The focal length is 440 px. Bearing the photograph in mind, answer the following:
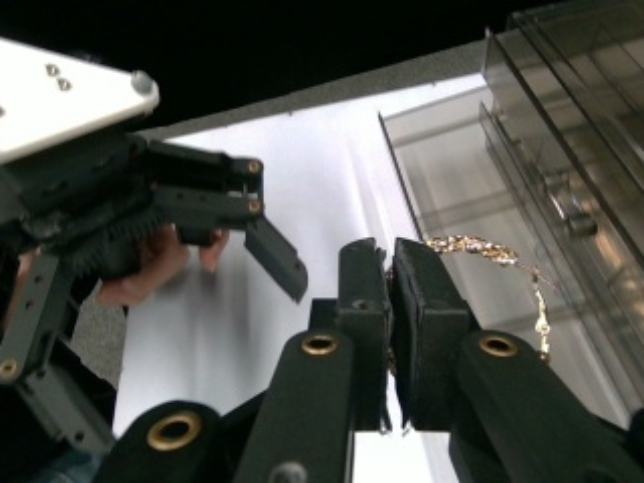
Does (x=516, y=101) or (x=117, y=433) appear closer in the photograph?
(x=516, y=101)

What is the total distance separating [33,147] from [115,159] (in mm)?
37

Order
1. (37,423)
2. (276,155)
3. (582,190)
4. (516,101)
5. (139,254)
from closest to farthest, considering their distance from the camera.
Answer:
(582,190)
(516,101)
(139,254)
(276,155)
(37,423)

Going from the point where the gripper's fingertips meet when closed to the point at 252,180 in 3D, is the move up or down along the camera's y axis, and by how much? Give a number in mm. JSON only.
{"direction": "up", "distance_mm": 37}

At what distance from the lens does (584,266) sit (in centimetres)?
20.6

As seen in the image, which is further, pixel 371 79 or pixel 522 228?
pixel 371 79

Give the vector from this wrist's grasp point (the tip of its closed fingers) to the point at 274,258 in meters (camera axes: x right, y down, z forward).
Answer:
(-0.035, 0.001, 0.090)

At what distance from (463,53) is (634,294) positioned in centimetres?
129.2

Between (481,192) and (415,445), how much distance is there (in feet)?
0.578

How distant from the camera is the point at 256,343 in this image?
27.8 centimetres

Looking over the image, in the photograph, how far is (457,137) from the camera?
0.337 metres

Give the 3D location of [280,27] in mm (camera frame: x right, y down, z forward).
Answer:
(-99, -523, 1067)

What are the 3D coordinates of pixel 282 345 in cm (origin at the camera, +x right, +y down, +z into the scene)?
(-2.4, 6.5, 27.4)

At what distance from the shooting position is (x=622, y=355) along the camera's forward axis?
8.06 inches

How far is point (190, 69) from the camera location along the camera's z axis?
1156mm

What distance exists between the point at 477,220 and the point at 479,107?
0.075 meters

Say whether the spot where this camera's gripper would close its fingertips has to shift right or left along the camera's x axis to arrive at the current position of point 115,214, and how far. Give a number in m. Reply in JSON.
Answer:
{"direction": "left", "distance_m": 0.102}

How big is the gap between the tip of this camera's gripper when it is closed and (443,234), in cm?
19.6

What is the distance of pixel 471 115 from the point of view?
28.9 cm

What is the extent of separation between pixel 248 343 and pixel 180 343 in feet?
0.153

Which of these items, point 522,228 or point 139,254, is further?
point 522,228

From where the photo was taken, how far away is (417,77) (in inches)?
50.55

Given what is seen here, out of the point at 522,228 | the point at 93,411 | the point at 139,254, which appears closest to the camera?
the point at 93,411

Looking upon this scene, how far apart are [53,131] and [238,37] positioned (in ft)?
3.448

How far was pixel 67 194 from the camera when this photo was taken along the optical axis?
0.179m

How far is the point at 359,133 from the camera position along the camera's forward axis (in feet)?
1.176

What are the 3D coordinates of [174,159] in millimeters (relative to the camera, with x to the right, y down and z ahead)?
(-69, -38, 206)
